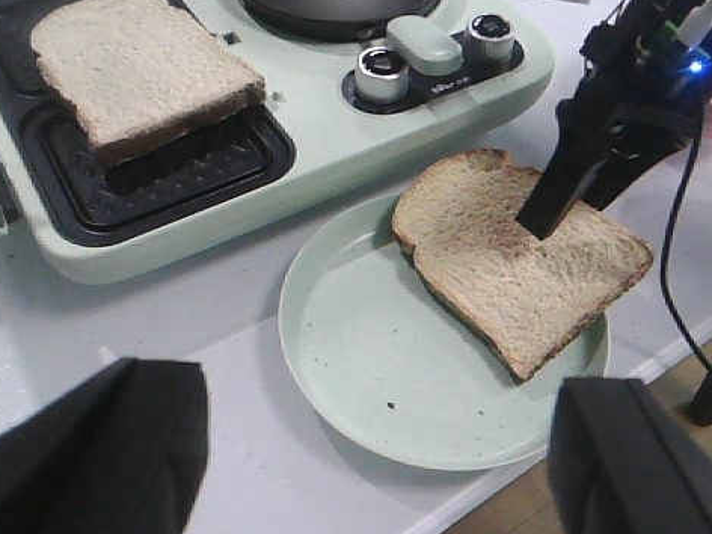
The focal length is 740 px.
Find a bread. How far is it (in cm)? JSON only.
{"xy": [527, 291], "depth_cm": 43.0}
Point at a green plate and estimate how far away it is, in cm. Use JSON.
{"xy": [385, 365], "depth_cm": 41.3}
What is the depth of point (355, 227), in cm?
46.4
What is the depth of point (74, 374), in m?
0.401
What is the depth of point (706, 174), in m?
0.530
